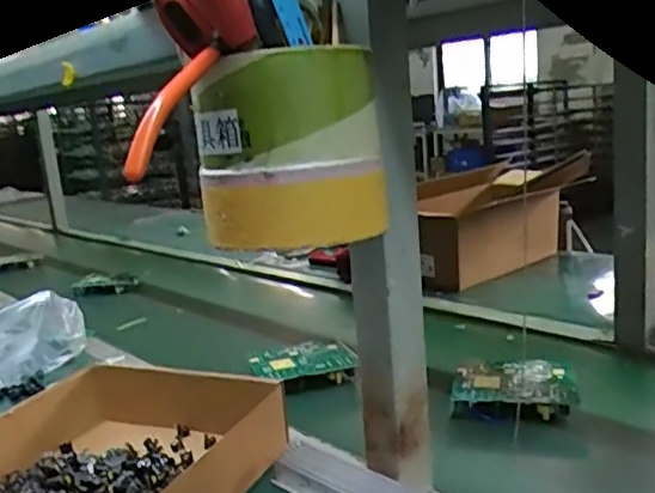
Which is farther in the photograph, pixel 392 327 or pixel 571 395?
pixel 571 395

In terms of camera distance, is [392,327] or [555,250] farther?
[555,250]

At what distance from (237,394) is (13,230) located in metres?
1.477

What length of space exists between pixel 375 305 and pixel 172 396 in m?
0.291

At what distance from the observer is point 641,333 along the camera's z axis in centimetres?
82.2

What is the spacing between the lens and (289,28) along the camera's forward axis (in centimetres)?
40.2

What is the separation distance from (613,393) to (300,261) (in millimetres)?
866

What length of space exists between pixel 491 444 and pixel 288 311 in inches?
41.11

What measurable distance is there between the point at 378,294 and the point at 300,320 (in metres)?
1.158

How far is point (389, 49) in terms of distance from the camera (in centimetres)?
47.4

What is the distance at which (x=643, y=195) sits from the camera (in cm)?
79.8

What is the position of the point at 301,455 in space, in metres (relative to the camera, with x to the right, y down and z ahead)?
(-0.023, 0.185, 0.595)

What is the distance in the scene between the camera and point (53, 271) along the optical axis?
5.257ft

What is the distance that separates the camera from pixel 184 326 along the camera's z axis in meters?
1.211

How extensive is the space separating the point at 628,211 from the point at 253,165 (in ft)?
1.843

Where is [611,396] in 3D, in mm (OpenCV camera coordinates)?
(309, 163, 729)

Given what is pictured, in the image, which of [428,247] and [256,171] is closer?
[256,171]

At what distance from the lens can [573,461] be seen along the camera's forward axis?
0.631 meters

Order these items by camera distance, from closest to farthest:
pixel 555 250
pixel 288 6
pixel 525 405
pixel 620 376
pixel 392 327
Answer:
pixel 288 6, pixel 392 327, pixel 525 405, pixel 620 376, pixel 555 250

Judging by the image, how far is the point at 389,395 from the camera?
20.84 inches

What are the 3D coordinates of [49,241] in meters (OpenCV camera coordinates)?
(-0.881, -0.017, 2.123)

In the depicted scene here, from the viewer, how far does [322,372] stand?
2.735 feet

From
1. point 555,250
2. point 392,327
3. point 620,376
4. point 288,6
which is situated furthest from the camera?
point 555,250
